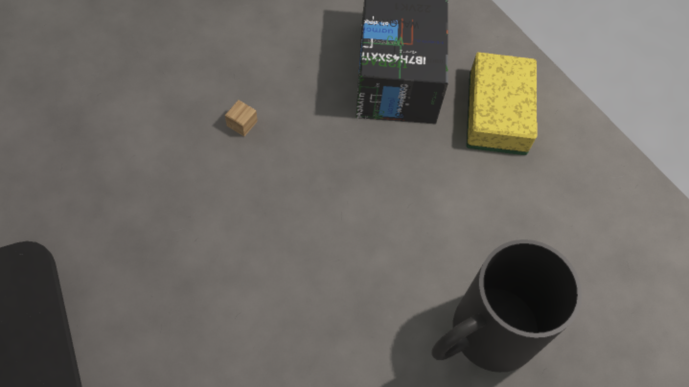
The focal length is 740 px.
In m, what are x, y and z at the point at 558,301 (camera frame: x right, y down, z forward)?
(0.164, 0.083, 0.564)

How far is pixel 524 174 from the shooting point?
68.5 cm

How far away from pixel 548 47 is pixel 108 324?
1415 mm

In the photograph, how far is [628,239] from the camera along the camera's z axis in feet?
2.17

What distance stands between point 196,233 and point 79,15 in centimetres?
27.4

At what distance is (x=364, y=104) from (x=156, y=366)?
293 mm

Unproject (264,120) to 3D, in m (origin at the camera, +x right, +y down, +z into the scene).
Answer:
(-0.076, -0.069, 0.698)

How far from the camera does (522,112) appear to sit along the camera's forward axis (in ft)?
2.21

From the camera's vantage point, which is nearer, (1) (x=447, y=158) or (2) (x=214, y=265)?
(2) (x=214, y=265)

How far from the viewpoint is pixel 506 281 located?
0.61 m

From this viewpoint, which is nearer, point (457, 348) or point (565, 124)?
point (457, 348)

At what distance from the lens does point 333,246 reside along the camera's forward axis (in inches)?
25.31

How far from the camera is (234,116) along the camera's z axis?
674 mm

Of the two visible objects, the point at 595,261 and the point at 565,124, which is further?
the point at 565,124

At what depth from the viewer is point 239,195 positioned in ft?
2.17

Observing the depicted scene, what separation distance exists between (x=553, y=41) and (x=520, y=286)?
128.7cm

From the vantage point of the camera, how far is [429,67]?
651mm
